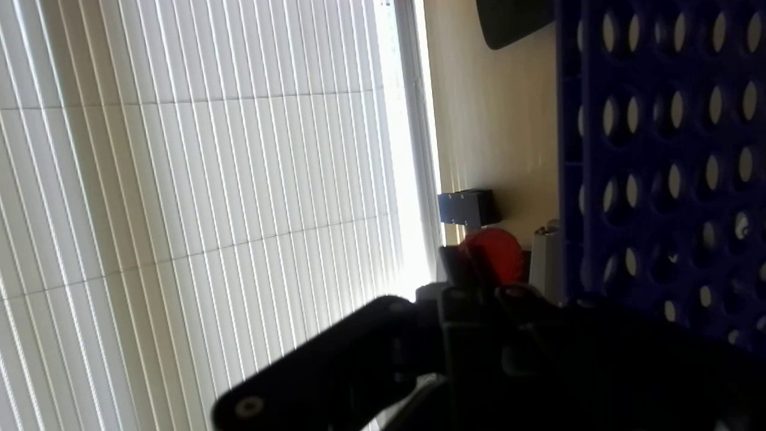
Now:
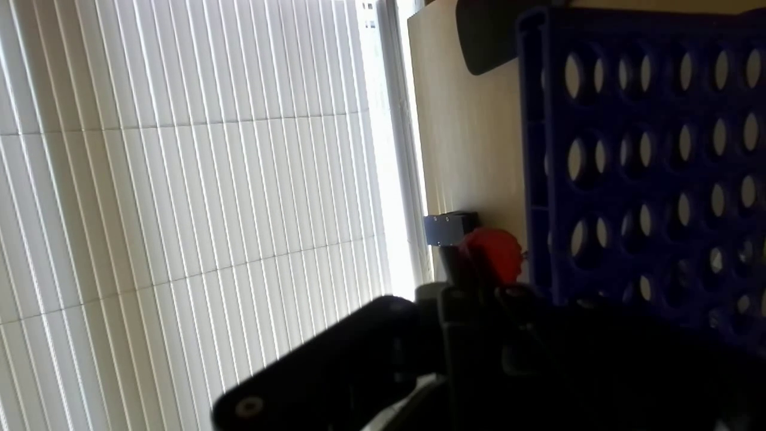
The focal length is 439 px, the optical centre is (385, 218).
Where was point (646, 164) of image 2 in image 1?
[677, 125]
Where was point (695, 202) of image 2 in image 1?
[724, 164]
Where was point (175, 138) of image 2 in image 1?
[192, 114]
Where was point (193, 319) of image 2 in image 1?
[211, 294]
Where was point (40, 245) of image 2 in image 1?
[63, 218]
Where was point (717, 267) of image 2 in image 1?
[741, 232]
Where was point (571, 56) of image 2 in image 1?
[607, 11]
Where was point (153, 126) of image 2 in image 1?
[171, 101]
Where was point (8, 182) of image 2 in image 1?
[31, 155]
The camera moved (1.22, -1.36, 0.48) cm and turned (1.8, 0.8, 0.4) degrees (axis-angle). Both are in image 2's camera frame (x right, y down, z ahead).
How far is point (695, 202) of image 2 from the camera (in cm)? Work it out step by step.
Match in image 1: (724, 164)
Lens distortion: small
Corrected for the turn = (724, 164) rotated by (-1.8, -0.8, -0.4) degrees = (713, 176)
Parallax in y = 176 - 202 = -26 px
Pixels from centre = 176 - 218 = -42 px
Depth = (focal length * move down - pixels from centre * move ahead) / parallax = (439 * (-1.36) - (-42) * 0.48) / (-26) = (-597.04 - (-20.16)) / (-26) = -576.88 / (-26) = 22.2 cm
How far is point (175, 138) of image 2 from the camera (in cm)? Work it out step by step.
Match in image 1: (192, 114)
Lens distortion: small
Corrected for the turn = (192, 114) rotated by (-1.8, -0.8, -0.4) degrees = (185, 129)
Parallax in x = 185 - 175 = 10 px
Pixels from centre = 185 - 385 = -200 px
Depth = (focal length * move right - pixels from centre * move ahead) / parallax = (439 * 1.22 - (-200) * 0.48) / 10 = (535.58 - (-96)) / 10 = 631.58 / 10 = 63.2 cm
